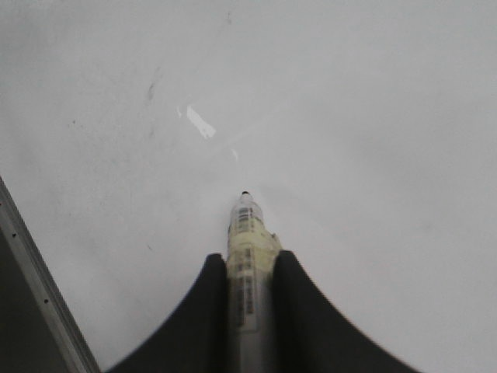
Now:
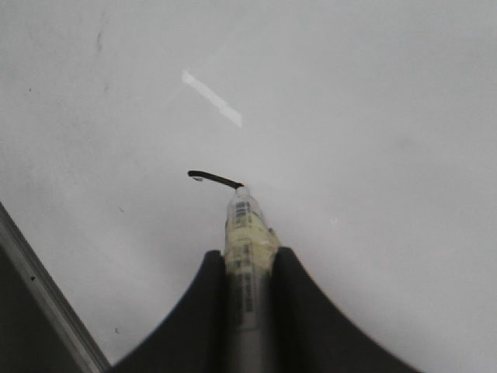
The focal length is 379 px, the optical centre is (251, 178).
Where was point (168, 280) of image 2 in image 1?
hidden
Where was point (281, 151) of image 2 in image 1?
[352, 233]
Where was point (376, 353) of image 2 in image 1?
on the gripper
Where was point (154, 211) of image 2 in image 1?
hidden
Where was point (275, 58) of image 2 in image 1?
[355, 153]
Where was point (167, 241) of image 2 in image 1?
hidden
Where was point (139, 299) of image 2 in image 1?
hidden
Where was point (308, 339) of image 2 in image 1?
on the gripper
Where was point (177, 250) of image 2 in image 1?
hidden
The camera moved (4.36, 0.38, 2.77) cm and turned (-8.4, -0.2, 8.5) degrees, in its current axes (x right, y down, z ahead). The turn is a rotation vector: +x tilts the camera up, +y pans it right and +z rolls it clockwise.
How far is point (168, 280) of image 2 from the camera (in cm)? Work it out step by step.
Same point in image 1: hidden, so can't triangulate
Estimated depth ≈ 21.5 cm
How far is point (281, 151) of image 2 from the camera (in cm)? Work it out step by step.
Same point in image 1: (352, 233)
Lens distortion: small
Corrected for the turn = (352, 233) rotated by (8.4, 0.2, -8.5) degrees = (356, 162)
Shift in x = 356 − 281 = 75 px
Pixels from centre = 356 − 251 = 105 px
Depth = (focal length × move right − pixels from centre × move ahead) ÷ shift = (379 × 4.36 − 105 × 2.77) ÷ 75 = (1652.44 − 290.85) ÷ 75 = 1361.59 ÷ 75 = 18.2 cm
